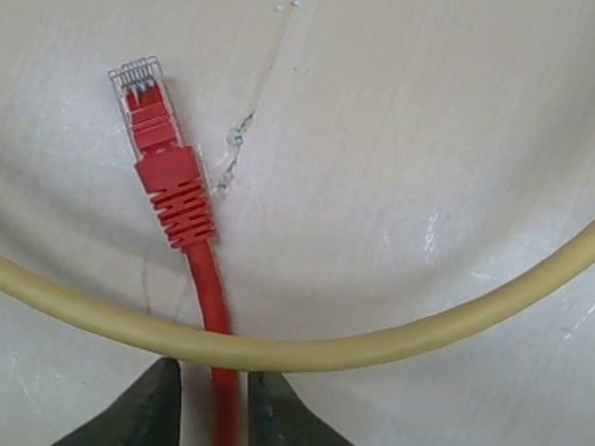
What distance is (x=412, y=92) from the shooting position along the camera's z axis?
6.25 inches

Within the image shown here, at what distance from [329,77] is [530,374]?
8.6 centimetres

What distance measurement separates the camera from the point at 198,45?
0.519ft

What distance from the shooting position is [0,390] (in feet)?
0.497

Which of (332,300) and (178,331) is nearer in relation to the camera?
(178,331)

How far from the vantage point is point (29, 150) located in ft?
0.510

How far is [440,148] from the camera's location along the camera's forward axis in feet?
0.519

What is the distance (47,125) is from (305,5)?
7.0 centimetres

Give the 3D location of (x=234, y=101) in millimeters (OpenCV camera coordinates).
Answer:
(-16, -29, 158)

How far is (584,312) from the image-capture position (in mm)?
156

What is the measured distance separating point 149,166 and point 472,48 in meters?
0.081

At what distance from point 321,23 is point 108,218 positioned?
0.231ft

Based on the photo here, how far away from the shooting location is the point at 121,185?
6.12 inches

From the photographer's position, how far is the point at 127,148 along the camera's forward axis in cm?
15.6

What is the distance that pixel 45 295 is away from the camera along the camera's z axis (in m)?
0.118

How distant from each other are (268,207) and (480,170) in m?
0.051

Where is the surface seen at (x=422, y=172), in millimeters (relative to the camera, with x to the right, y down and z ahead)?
(30, -12, 158)

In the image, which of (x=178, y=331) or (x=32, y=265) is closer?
(x=178, y=331)

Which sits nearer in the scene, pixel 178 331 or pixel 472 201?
pixel 178 331

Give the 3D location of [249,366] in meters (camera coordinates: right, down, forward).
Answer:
(-0.009, 0.027, 0.117)

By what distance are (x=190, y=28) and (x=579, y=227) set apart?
105mm
